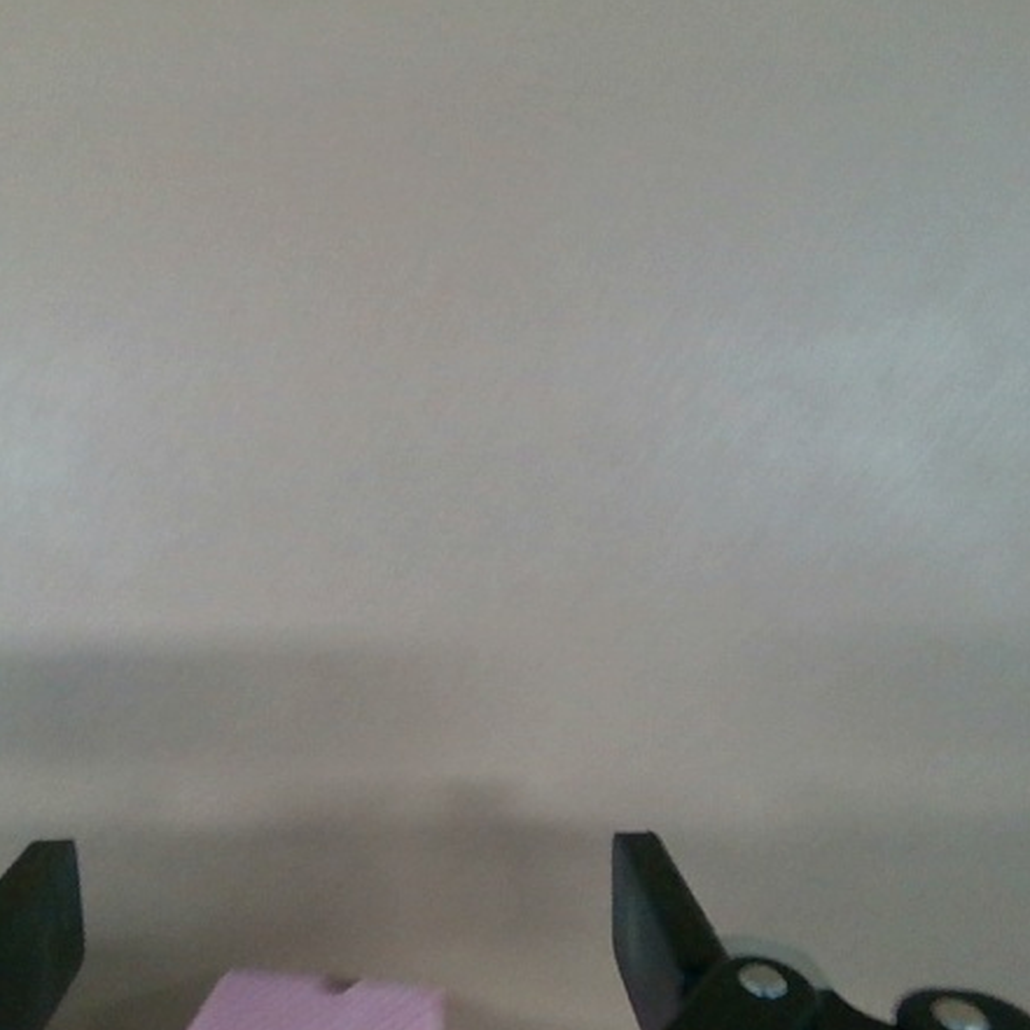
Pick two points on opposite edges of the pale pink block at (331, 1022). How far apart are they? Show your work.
True size ≈ 6.4 cm
Edge pixels: (192, 1022), (442, 1022)
Size in the image = 442 - 192 = 250 px
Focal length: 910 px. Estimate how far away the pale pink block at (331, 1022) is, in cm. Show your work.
Depth = focal length × true size / size in the image = 910 × 6.4 / 250 = 23.3 cm
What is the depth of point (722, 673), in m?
0.24
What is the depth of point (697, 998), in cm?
10.4
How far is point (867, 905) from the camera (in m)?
0.23
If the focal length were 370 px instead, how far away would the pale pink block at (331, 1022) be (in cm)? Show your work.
Depth = focal length × true size / size in the image = 370 × 6.4 / 250 = 9.5 cm
